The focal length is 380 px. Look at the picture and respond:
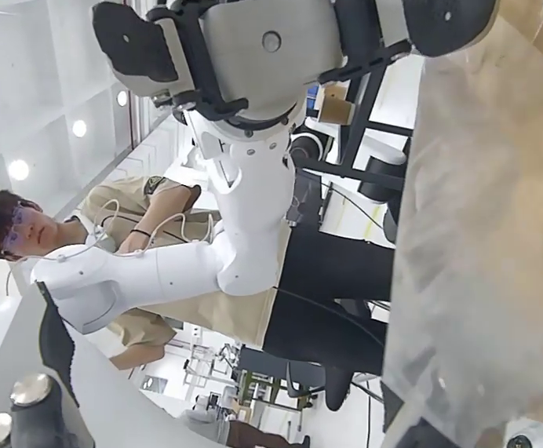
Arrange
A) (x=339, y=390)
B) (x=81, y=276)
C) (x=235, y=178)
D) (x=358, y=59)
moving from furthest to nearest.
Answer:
(x=339, y=390) → (x=81, y=276) → (x=235, y=178) → (x=358, y=59)

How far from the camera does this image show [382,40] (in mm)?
158

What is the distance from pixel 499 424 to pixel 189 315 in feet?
2.720

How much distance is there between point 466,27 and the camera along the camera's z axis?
0.129 meters

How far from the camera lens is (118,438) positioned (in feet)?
1.274

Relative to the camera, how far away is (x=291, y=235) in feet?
3.017

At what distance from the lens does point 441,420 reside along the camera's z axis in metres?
0.070

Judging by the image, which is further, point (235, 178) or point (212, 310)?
point (212, 310)

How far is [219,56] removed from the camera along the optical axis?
0.557ft

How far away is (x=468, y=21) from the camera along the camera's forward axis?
12.8cm

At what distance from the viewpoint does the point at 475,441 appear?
6.8 cm

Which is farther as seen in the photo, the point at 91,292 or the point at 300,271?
the point at 300,271

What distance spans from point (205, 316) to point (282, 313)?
0.173 meters

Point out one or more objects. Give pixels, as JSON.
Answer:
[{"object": "tape", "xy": [466, 271]}]

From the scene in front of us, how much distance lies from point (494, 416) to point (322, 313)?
2.620ft

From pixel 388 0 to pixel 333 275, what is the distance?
0.773m

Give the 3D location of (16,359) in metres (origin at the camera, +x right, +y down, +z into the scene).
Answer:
(-0.060, 0.032, 0.084)

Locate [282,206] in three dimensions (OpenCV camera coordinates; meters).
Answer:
(0.009, -0.015, 0.400)
